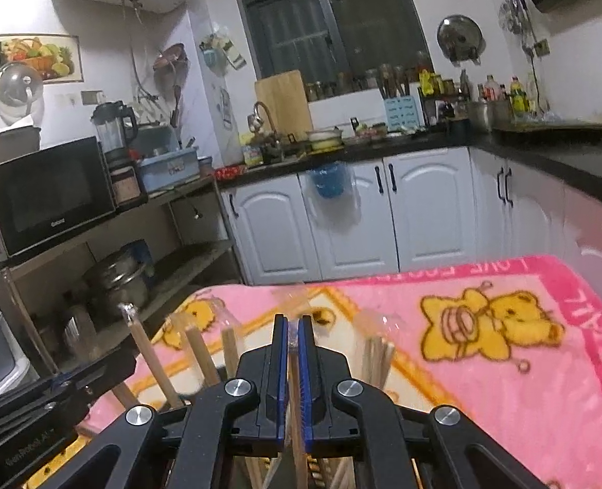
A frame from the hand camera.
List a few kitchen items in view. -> microwave, blender, cutting board, pots, bottles, cabinets
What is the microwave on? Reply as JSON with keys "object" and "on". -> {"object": "microwave", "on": "metal shelf"}
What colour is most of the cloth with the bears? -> pink
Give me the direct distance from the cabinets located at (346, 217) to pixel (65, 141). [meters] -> 1.39m
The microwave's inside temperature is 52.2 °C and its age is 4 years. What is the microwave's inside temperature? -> 52.2 °C
